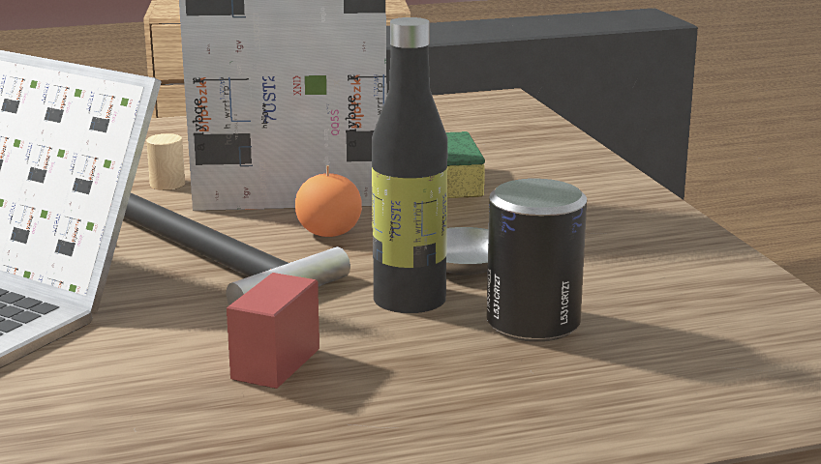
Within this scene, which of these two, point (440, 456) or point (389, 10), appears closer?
point (440, 456)

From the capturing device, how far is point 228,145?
1.253m

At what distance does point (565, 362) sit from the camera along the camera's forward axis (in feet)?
3.201

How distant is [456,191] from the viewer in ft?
4.280

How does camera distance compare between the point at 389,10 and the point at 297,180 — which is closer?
the point at 297,180

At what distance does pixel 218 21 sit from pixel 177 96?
4.913 feet

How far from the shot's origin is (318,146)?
1.260 meters

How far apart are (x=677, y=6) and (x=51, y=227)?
5089 millimetres

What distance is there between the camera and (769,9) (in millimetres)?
5775

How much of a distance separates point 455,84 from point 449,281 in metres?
1.243

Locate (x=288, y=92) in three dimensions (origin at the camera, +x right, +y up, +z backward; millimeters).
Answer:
(-115, 132, -1238)

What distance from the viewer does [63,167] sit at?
1.073 meters

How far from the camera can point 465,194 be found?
1.307 metres

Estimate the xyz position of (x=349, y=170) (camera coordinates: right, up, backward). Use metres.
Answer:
(-0.060, 0.060, -1.271)

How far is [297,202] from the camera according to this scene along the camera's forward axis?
3.922ft

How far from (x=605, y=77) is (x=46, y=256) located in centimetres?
151.8

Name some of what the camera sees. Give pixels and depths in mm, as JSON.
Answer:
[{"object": "can", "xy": [535, 259], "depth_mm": 978}, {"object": "hammer", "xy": [233, 249], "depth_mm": 1121}]
